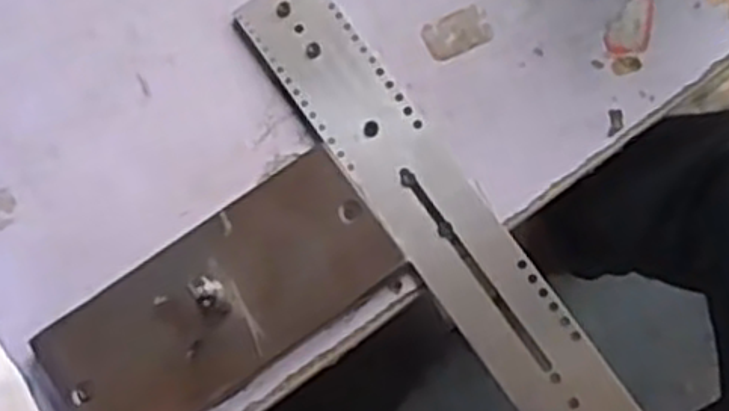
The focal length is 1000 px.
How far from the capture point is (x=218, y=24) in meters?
0.563

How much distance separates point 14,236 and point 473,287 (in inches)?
9.63

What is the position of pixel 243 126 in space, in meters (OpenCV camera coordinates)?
(-0.064, -0.043, 0.549)

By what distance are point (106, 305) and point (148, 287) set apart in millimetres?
24

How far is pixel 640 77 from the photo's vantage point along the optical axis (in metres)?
0.530

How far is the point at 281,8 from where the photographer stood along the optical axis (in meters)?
0.557

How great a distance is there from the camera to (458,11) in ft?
1.806

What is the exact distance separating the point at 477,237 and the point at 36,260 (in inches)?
9.12

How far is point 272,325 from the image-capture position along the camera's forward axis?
1.674 feet

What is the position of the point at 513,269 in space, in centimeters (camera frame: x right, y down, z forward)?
(7.7, 3.3, 50.6)

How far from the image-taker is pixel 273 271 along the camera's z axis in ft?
1.693

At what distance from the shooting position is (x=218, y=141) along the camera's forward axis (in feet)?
1.796

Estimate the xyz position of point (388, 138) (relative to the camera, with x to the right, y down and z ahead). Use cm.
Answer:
(1.3, -3.5, 53.0)

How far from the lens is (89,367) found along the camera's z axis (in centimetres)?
51.8

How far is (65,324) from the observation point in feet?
1.727

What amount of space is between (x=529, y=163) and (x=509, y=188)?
17mm

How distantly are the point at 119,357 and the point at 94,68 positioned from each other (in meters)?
0.162

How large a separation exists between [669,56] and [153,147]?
0.282 m
